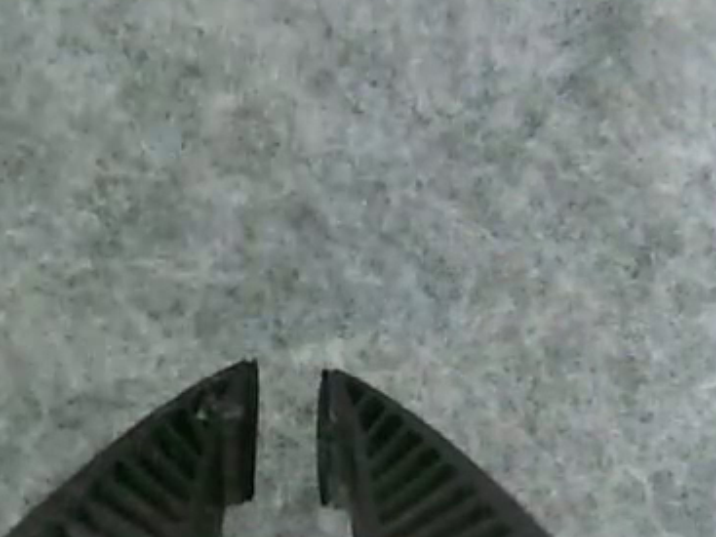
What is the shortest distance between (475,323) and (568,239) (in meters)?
0.021

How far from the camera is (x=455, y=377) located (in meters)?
0.142

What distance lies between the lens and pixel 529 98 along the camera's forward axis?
14.6 cm

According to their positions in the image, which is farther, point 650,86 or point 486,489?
point 650,86

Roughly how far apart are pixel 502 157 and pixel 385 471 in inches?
2.33

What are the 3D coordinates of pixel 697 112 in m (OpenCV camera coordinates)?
(0.059, -0.027, 0.152)

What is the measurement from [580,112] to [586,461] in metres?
0.058

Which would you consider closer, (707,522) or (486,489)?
(486,489)

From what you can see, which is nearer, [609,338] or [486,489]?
[486,489]

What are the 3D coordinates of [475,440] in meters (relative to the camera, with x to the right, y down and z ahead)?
(0.019, 0.028, 0.142)

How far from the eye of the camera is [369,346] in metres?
0.139

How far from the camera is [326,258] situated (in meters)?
0.139

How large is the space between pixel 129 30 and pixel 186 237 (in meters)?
0.033

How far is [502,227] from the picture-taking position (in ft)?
0.474

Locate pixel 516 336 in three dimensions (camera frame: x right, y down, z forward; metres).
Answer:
(0.026, 0.011, 0.144)

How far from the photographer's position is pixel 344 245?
0.139 meters

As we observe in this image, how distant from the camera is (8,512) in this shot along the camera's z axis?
128 millimetres

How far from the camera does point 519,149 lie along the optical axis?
14.6cm

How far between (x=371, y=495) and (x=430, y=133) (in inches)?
2.45

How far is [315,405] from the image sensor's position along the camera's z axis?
137mm
